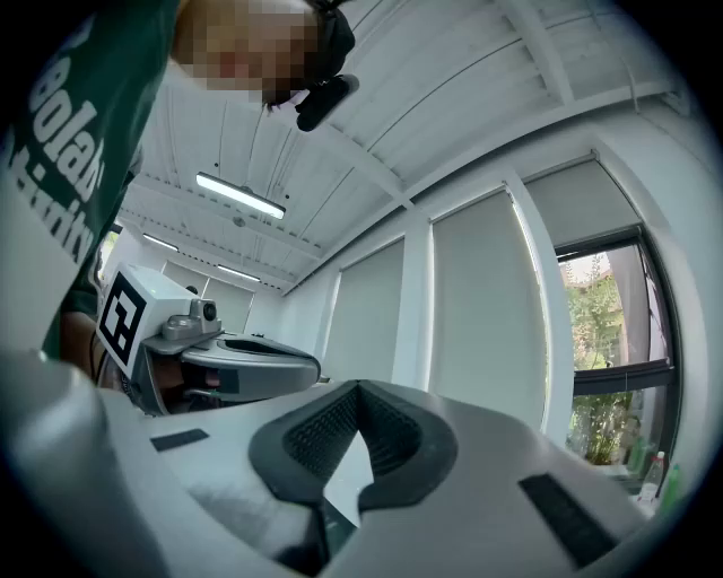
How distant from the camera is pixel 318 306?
107.78 inches

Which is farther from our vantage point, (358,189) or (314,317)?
(314,317)

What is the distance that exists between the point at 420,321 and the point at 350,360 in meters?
1.071

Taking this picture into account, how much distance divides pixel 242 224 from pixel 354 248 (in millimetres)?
1551

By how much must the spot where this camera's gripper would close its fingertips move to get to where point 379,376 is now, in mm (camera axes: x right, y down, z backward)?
(169, 700, -1393)

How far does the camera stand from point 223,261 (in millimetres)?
3305

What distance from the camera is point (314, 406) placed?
2.82 inches

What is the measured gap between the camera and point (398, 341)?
126.3 centimetres

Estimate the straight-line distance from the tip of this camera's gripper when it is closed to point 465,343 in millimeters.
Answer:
1158

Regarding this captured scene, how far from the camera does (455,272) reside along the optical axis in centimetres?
121.3

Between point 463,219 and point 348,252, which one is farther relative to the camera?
point 348,252

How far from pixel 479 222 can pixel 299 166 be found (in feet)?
5.729

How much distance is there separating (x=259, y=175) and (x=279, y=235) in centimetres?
100.8

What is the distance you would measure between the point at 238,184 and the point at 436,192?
7.347 ft

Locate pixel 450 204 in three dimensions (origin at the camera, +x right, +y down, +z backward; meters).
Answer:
(0.794, -0.814, -1.328)

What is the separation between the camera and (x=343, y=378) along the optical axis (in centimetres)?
188.8

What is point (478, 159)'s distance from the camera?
3.428 ft

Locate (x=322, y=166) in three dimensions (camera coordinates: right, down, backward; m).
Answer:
(-0.386, -1.281, -1.437)

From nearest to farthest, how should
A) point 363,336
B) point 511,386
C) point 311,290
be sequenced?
point 511,386
point 363,336
point 311,290

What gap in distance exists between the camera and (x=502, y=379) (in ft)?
2.444

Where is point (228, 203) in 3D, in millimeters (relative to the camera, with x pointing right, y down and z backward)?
(-1897, -1316, -1910)

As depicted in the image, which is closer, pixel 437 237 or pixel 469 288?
pixel 469 288

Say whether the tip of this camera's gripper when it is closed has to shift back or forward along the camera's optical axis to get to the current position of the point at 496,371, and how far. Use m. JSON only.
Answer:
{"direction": "forward", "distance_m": 0.679}

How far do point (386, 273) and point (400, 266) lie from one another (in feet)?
0.640

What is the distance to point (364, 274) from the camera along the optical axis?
7.380 ft

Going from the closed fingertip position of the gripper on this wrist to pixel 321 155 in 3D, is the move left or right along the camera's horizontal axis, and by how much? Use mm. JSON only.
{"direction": "left", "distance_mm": 370}

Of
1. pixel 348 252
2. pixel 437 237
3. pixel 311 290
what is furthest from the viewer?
pixel 311 290
